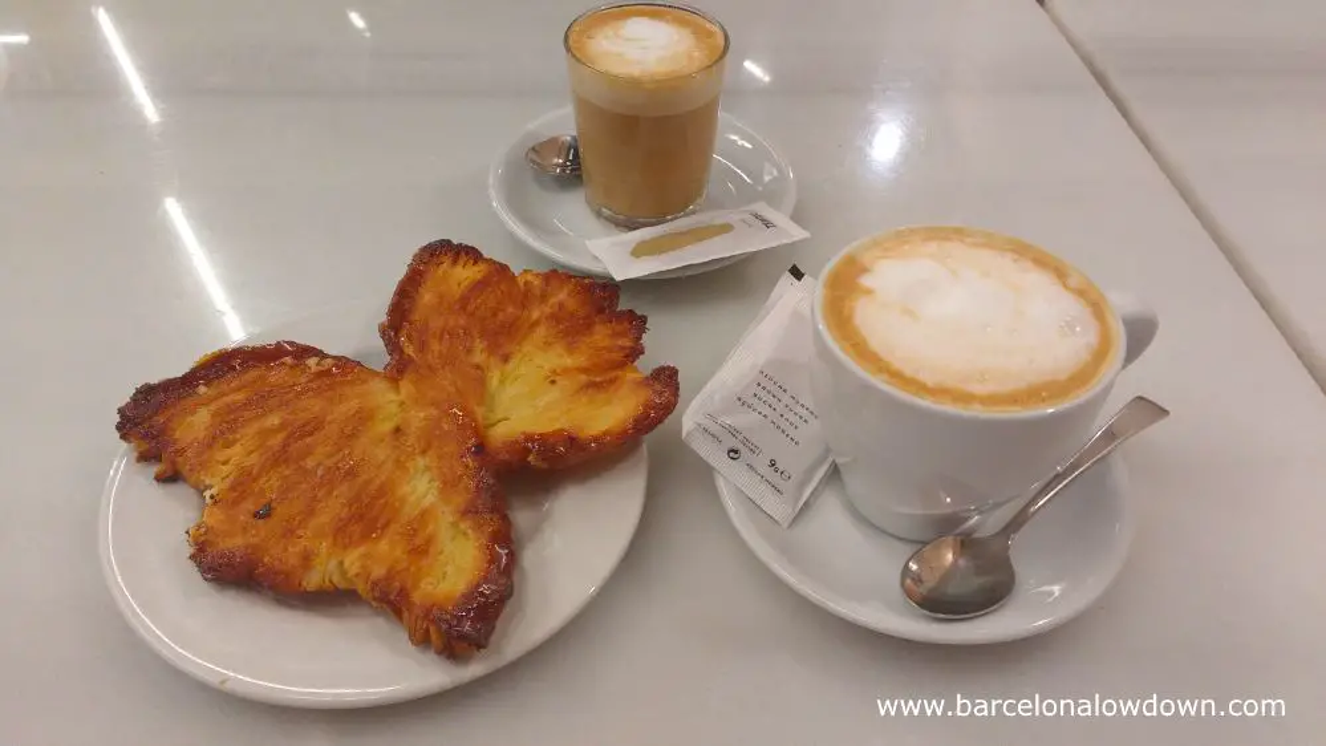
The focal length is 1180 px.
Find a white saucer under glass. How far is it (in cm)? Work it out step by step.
Position in the image: (574, 219)
Edge pixels: (494, 206), (794, 179)
Size in the image = √((794 - 494)² + (206 - 179)²) = 301 px
Physical size ≈ 14.2 cm
Distance from the camera = focal length × physical size / size in the image = 1180 × 14.2 / 301 = 55.7 cm
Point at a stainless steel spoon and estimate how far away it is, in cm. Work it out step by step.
Position in the image: (986, 556)
Edge pixels: (917, 607), (1154, 402)
Size in the image = √((1154 - 917)² + (607 - 402)²) = 313 px
Physical size ≈ 9.8 cm
Distance from the camera = focal length × physical size / size in the image = 1180 × 9.8 / 313 = 36.9 cm
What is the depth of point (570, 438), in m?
0.383
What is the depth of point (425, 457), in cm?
37.8
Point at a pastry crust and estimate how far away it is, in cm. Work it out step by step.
Position in the image: (404, 441)
Edge pixels: (189, 532), (674, 369)
Size in the image = √((674 - 189)² + (532 - 369)²) = 512 px
Physical size ≈ 16.8 cm
Distance from the camera = focal length × physical size / size in the image = 1180 × 16.8 / 512 = 38.7 cm
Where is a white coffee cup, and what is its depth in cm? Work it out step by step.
Position in the image: (949, 441)
Edge pixels: (832, 451), (1148, 345)
Size in the image = √((1148 - 832)² + (451 - 345)²) = 333 px
Physical size ≈ 10.2 cm
Distance from the camera = focal length × physical size / size in the image = 1180 × 10.2 / 333 = 36.1 cm
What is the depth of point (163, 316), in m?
0.484
